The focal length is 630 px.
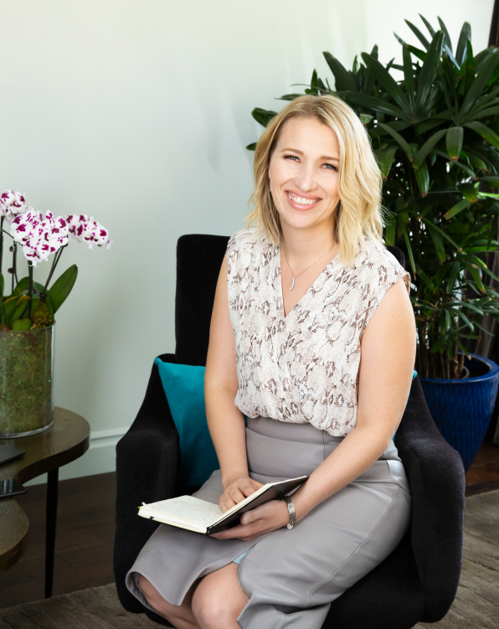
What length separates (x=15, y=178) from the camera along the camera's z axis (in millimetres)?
2199

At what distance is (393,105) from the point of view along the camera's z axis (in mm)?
2252

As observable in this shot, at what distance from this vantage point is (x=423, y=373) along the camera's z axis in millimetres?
2605

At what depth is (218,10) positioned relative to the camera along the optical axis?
8.14ft

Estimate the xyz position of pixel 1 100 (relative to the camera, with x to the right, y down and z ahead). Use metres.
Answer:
(-0.84, -0.72, 2.12)

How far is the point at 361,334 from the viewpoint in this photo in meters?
1.36

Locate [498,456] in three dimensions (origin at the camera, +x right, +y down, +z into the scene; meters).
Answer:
(1.24, 0.70, 3.11)

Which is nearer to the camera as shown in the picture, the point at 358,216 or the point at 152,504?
the point at 152,504

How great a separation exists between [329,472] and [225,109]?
176 cm

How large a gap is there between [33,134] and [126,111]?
37 centimetres

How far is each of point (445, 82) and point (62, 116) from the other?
1361 mm

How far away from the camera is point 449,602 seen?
1.20 metres

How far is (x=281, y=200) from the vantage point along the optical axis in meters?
1.46

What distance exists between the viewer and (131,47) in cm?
232

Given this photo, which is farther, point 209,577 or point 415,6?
point 415,6

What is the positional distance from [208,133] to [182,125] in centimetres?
12

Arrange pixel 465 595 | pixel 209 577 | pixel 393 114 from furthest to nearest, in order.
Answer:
pixel 393 114
pixel 465 595
pixel 209 577

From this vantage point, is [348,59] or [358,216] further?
[348,59]

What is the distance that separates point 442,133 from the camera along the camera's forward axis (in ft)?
6.93

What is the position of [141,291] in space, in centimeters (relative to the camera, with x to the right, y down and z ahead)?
(-44, -10, 255)

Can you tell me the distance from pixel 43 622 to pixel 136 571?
2.13 ft

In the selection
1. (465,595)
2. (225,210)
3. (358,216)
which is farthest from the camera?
(225,210)

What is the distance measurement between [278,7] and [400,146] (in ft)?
2.93
